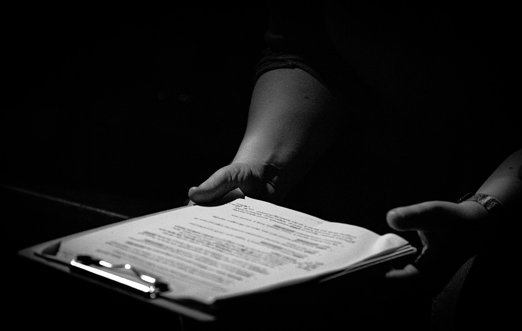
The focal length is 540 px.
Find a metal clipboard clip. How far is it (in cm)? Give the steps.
Location: (138, 286)
Opposite edges: (72, 259), (167, 290)
Size in pixels = √((167 - 72)² + (290 - 259)²) = 100 px
Real size ≈ 9.9 cm
Distance = focal length · real size / size in pixels = 540 · 9.9 / 100 = 53.5 cm
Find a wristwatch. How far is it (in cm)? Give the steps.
Location: (484, 202)
Opposite edges: (464, 195), (503, 208)
Size in pixels = √((503 - 464)² + (208 - 195)²) = 41 px
Real size ≈ 5.4 cm
Distance = focal length · real size / size in pixels = 540 · 5.4 / 41 = 71.1 cm
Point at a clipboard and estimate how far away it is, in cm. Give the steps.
Location: (121, 288)
Opposite edges: (21, 249), (214, 317)
Size in pixels = √((214 - 21)² + (317 - 249)²) = 205 px
Real size ≈ 20.3 cm
Distance = focal length · real size / size in pixels = 540 · 20.3 / 205 = 53.5 cm
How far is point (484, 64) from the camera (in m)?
0.823
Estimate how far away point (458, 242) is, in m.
0.650
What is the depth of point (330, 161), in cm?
105.3
